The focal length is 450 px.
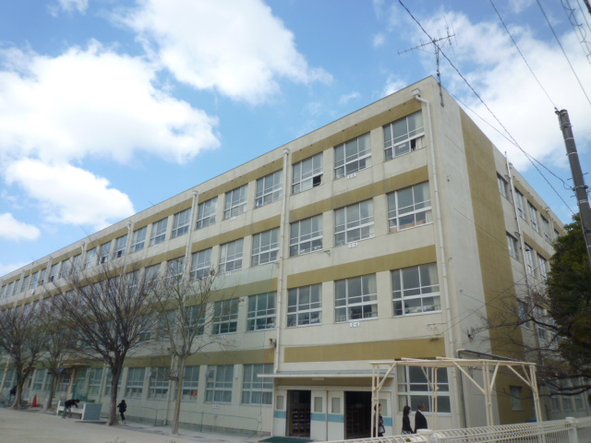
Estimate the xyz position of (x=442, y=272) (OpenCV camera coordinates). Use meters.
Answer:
(5.74, 2.00, 17.69)

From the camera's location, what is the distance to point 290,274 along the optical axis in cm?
2369

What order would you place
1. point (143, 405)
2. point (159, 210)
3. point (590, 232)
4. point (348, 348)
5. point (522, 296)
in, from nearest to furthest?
point (590, 232) < point (348, 348) < point (522, 296) < point (143, 405) < point (159, 210)

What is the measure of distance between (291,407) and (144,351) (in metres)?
14.3

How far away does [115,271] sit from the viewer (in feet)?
99.7

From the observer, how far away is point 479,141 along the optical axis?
79.8 feet

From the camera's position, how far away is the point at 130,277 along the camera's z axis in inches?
1205

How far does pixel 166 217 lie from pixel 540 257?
1046 inches

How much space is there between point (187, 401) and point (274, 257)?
403 inches

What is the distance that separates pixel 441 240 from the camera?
59.7ft

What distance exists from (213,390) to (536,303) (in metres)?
17.4

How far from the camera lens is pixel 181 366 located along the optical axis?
2292 centimetres

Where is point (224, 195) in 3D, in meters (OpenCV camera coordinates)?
(-4.69, -1.75, 30.16)

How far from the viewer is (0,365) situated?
50094 mm

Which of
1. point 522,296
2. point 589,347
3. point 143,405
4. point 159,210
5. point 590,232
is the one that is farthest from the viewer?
point 159,210

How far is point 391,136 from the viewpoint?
2186 centimetres

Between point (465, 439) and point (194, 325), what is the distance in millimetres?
17864

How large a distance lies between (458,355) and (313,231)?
967cm

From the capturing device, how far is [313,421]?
2011 cm

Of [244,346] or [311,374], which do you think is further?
[244,346]

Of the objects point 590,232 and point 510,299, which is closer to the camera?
point 590,232

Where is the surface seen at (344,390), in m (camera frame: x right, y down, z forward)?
(2.13, 7.32, 19.61)

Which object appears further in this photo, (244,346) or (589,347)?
(244,346)
